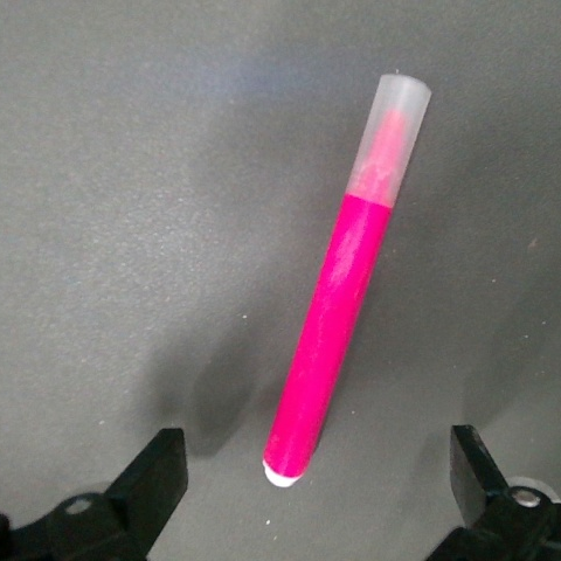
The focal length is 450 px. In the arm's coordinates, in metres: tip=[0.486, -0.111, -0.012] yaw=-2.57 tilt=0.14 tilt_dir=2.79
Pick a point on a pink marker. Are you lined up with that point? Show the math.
Pink marker: pixel (397, 110)
Going straight down, the gripper lands at: (319, 456)
Offset right in the image ~ 0.027 m
Offset up in the image ~ 0.118 m
Image right, in the arm's axes = (cos(yaw), sin(yaw)) = (cos(-2.57), sin(-2.57)) = (-0.841, -0.541)
Image up, in the arm's axes = (-sin(yaw), cos(yaw)) = (0.541, -0.841)
Move = offset right * image right + offset up * image up = 0.027 * (-0.841, -0.541) + 0.118 * (0.541, -0.841) = (0.041, -0.114) m
Target = tip + move = (0.486, -0.111) + (0.041, -0.114) = (0.527, -0.225) m
Distance to move = sqrt(0.041**2 + (-0.114)**2) = 0.121 m
Lined up (within 0.02 m)? 0.121 >= 0.02, so no
